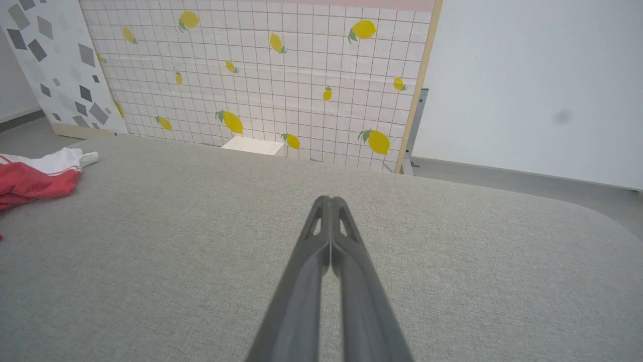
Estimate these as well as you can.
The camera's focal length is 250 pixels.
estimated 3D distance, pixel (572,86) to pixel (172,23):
142.5 centimeters
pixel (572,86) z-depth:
84.0 centimeters
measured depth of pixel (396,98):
82.4 centimeters
